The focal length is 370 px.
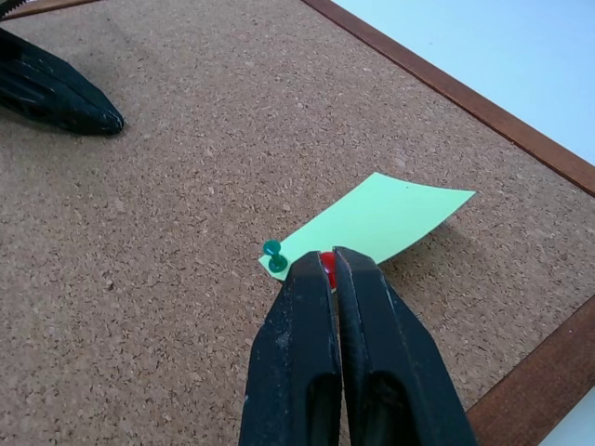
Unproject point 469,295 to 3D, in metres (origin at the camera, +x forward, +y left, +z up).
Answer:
(0.140, -0.068, -0.027)

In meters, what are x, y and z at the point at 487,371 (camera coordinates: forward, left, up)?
(0.124, -0.067, -0.050)

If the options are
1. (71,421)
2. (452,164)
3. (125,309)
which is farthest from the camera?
(452,164)

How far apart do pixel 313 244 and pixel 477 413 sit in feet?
0.258

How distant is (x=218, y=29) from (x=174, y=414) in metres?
0.246

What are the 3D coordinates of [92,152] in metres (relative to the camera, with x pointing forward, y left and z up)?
(0.180, 0.099, 0.035)

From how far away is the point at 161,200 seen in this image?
0.163m

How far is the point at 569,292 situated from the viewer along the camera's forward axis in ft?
0.465

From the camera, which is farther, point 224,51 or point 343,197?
point 224,51

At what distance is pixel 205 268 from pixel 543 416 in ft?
0.408

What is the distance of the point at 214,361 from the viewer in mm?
123

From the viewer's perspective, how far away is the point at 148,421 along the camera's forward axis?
0.366 feet

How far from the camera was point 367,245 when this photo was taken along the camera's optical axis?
139 millimetres

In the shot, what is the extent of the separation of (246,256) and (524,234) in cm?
12.0

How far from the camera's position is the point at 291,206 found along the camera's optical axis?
0.164 m

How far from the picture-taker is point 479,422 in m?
0.113

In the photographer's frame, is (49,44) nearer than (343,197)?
No

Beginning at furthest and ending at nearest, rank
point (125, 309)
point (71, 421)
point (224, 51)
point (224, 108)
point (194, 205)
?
point (224, 51), point (224, 108), point (194, 205), point (125, 309), point (71, 421)

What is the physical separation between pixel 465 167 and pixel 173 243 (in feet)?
0.473

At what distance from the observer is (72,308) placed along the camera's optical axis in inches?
5.19

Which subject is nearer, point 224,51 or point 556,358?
point 556,358

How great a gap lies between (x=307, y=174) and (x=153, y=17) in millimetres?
193

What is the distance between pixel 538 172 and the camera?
0.597 ft
